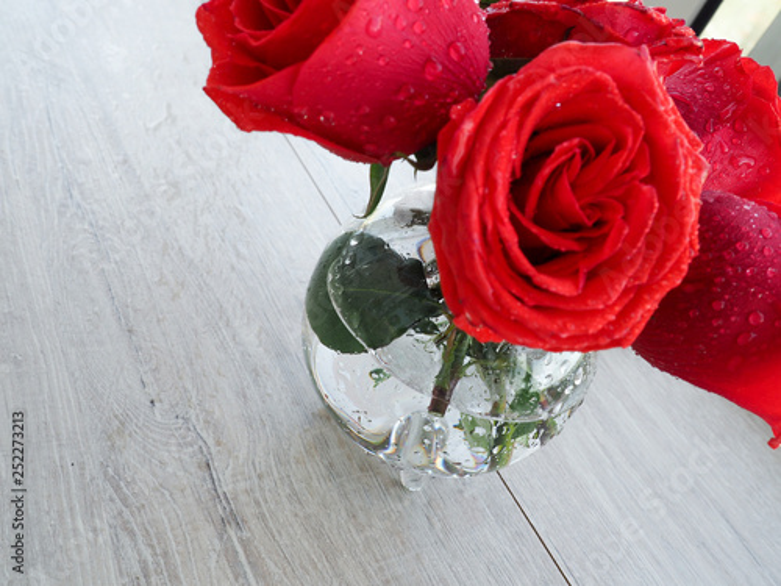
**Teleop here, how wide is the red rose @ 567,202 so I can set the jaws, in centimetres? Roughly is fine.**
7 cm

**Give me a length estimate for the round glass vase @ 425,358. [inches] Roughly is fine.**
4 in

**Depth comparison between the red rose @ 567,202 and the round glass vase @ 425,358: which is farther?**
the round glass vase

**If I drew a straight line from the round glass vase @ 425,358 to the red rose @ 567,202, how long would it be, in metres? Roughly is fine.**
0.10 m

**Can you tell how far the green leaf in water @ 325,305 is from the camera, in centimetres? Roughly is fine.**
36 cm

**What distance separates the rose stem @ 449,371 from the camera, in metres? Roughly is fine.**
0.35 m

